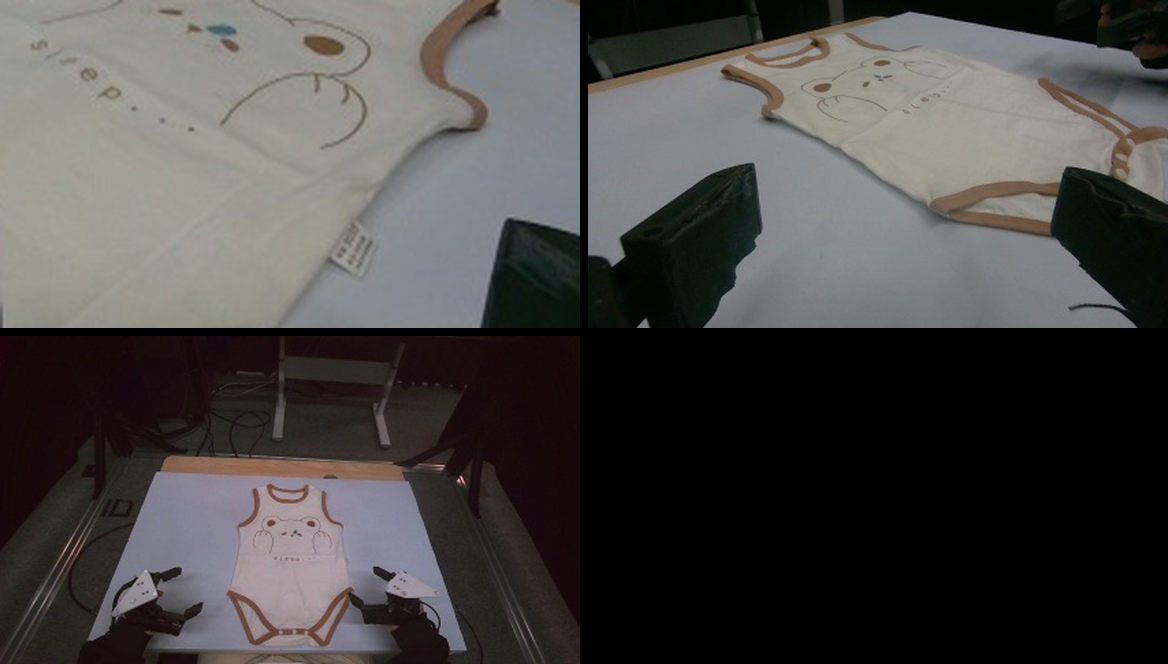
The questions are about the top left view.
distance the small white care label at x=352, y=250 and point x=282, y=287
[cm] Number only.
3.0
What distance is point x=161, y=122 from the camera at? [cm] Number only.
23.3
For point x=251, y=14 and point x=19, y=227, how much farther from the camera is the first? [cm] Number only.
14.9
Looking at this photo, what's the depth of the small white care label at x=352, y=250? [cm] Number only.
19.5
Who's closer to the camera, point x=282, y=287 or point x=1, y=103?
point x=282, y=287
